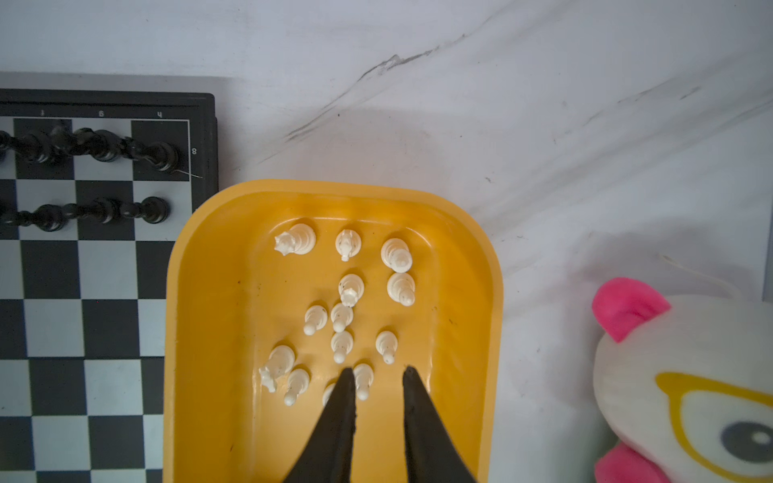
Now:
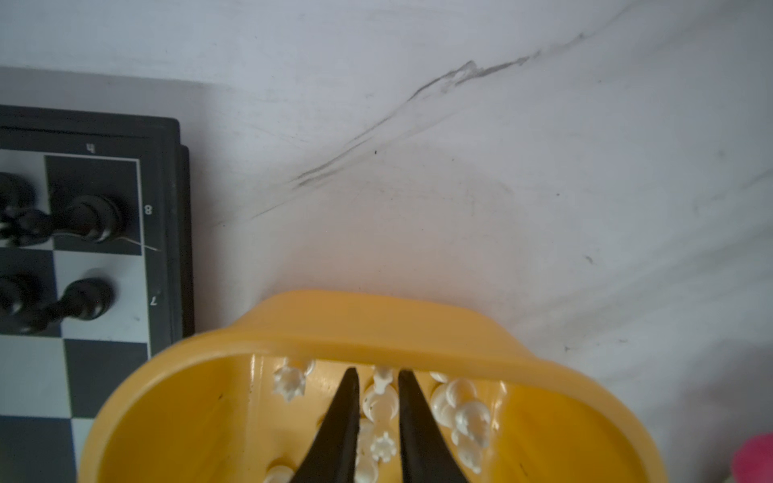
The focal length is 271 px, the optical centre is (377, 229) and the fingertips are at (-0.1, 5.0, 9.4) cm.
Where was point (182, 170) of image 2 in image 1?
[215, 126]
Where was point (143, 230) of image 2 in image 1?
[190, 164]
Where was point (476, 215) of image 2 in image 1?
[408, 153]
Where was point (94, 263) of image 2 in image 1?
[158, 187]
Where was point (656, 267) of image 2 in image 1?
[534, 182]
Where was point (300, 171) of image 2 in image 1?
[290, 130]
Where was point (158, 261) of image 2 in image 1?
[200, 184]
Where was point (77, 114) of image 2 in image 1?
[153, 94]
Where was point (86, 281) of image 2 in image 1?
[154, 197]
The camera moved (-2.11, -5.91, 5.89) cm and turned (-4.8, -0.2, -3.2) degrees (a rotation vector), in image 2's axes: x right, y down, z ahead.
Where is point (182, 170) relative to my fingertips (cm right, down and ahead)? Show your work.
Match in image 1: (215, 126)
Lens distortion: small, but non-square pixels can throw off triangulation
Estimated depth ≈ 10.7 cm
Right of the camera = (x - centre x) · depth / focal length = (182 - 377) · 10.7 / 271 = -7.7 cm
Down from the camera = (y - centre y) · depth / focal length = (170 - 229) · 10.7 / 271 = -2.3 cm
From the fingertips = (right, down, depth) - fingertips = (-7.7, -2.3, 10.7) - (-0.1, 5.0, 9.4) = (-7.6, -7.3, 1.3) cm
Between the fingers? no
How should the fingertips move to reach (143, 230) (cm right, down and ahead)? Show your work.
Match in image 1: (190, 164)
Lens distortion: small
With the camera's turn undone = (190, 164) rotated by (4.8, 0.2, 3.2) degrees = (191, 129)
Shift in y = 129 - 230 = -101 px
Pixels from centre = 129 - 229 = -100 px
Depth = (focal length · move down - pixels from centre · move ahead) / shift = (271 · (-5.91) - (-100) · 5.89) / (-101) = (-1601.61 - (-589)) / (-101) = -1012.61 / (-101) = 10.0 cm
Right of the camera = (x - centre x) · depth / focal length = (143 - 377) · 10.0 / 271 = -8.6 cm
Down from the camera = (y - centre y) · depth / focal length = (230 - 229) · 10.0 / 271 = 0.0 cm
From the fingertips = (right, down, depth) - fingertips = (-8.6, 0.0, 10.0) - (-0.1, 5.0, 9.4) = (-8.5, -5.0, 0.6) cm
Between the fingers? no
